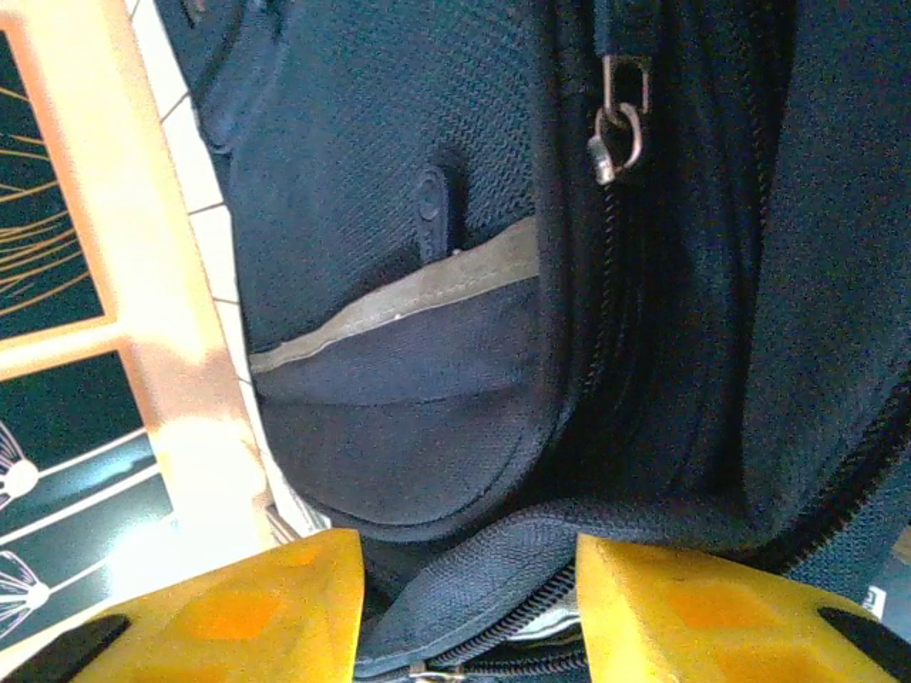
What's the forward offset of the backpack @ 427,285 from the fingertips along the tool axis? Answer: 80 mm
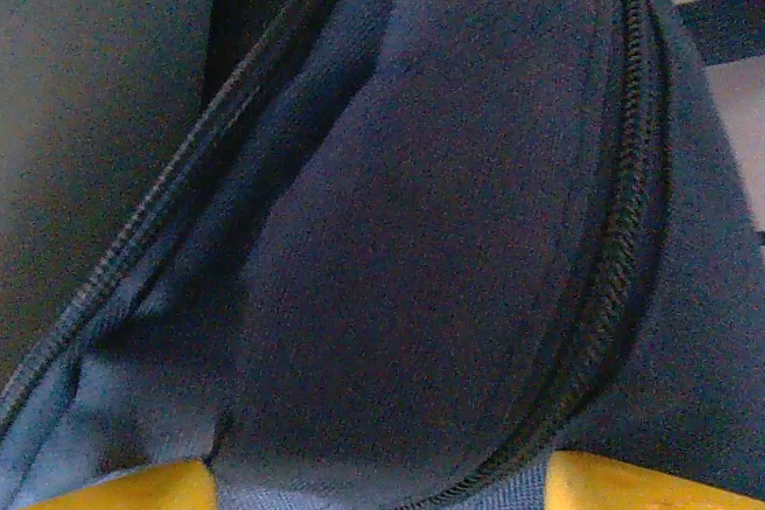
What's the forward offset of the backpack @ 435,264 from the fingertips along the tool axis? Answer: 10 mm
